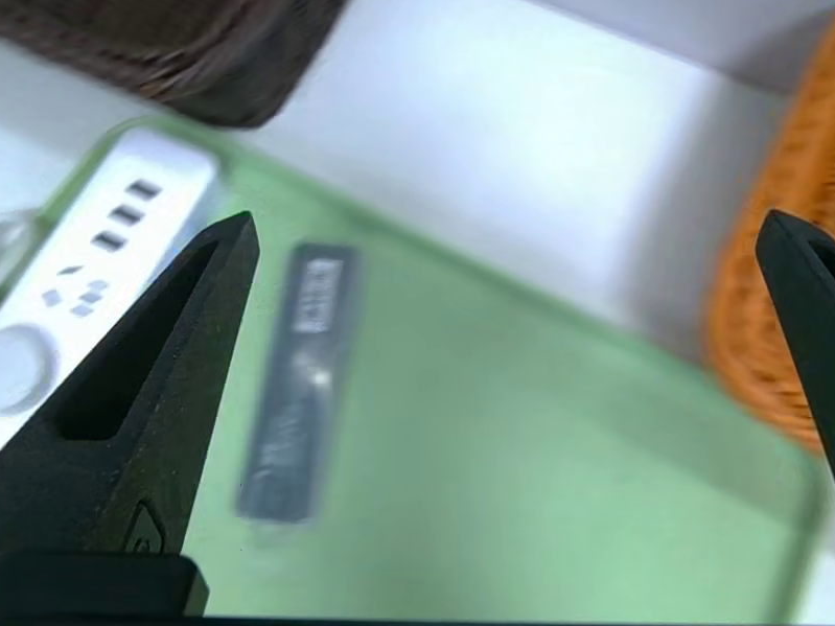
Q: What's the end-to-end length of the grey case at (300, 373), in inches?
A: Roughly 5.1 in at its longest.
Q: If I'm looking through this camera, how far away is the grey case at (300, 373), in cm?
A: Approximately 30.5 cm.
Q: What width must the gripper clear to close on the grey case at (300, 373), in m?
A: It measures about 0.031 m.
